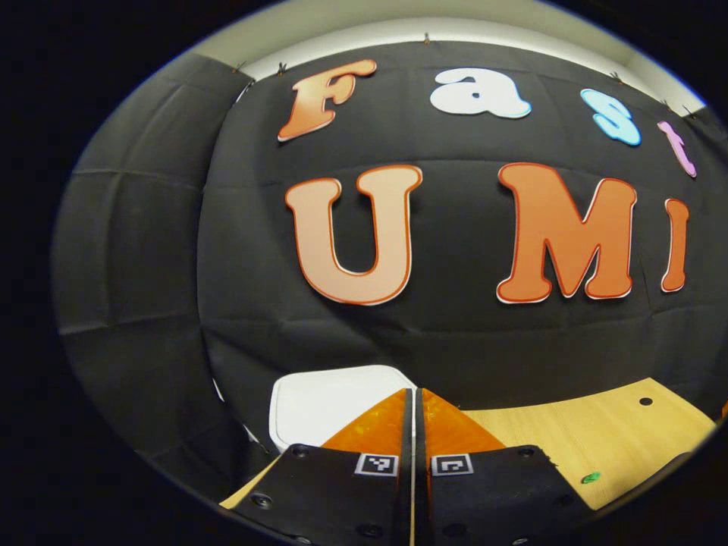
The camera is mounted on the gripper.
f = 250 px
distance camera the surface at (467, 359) 49.4 cm.
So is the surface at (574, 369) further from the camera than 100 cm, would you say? No.
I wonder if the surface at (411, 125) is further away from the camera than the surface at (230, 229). No.
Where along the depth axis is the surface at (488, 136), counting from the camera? 40.4 cm.
